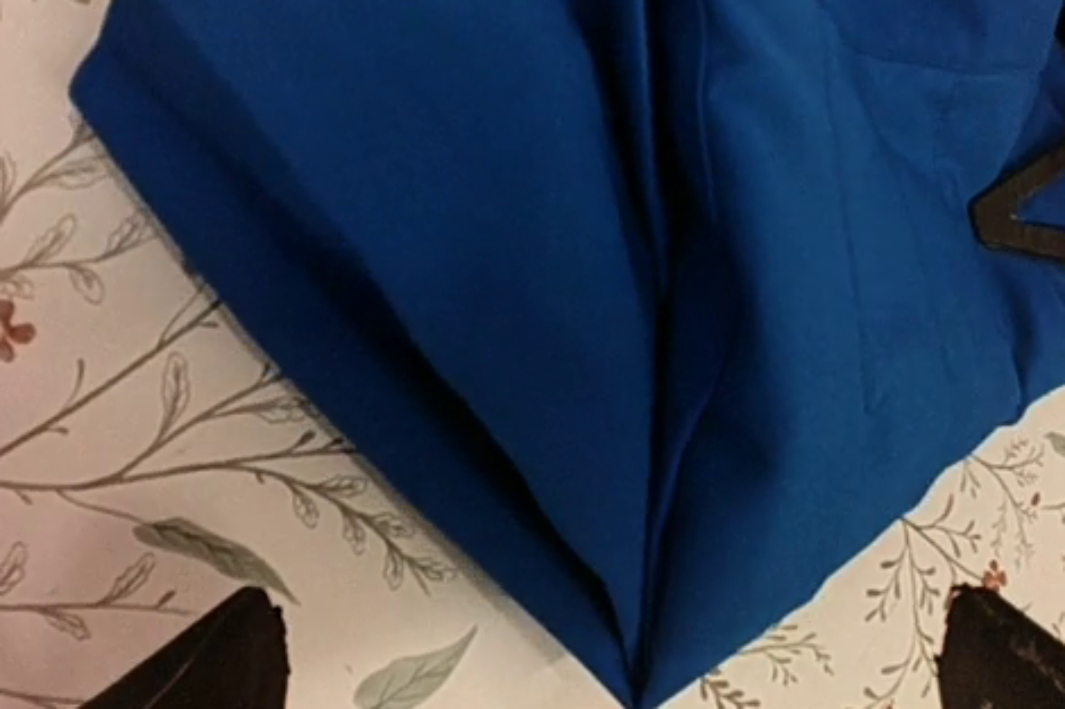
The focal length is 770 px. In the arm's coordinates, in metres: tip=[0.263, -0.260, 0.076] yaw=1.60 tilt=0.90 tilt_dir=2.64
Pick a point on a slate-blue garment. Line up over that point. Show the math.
Slate-blue garment: pixel (576, 137)
Going straight down, the gripper lands at: (427, 575)
Error right in the image ≈ 0.014 m
Error up in the image ≈ 0.089 m
Image right, in the arm's axes = (cos(yaw), sin(yaw)) = (cos(1.60), sin(1.60)) = (-0.029, 1.000)
Image up, in the arm's axes = (-sin(yaw), cos(yaw)) = (-1.000, -0.029)
Move = error right × image right + error up × image up = 0.014 × (-0.029, 1.000) + 0.089 × (-1.000, -0.029) = (-0.089, 0.011) m
Target = tip + move = (0.263, -0.260) + (-0.089, 0.011) = (0.174, -0.249) m
Distance to move = √((-0.089)² + 0.011²) = 0.090 m
Already lined up (within 0.02 m)? 0.090 ≥ 0.02, so no
